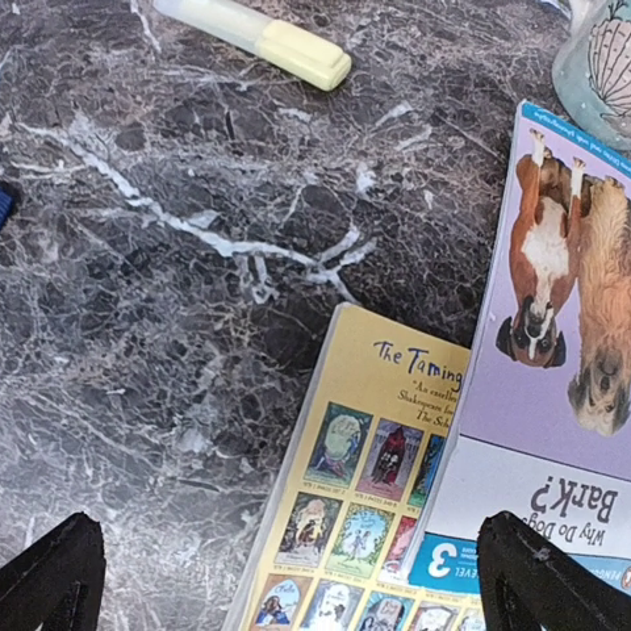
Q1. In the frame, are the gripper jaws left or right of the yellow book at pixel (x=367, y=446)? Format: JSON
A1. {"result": "left"}

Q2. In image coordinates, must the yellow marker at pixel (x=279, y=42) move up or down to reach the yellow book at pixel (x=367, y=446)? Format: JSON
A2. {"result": "down"}

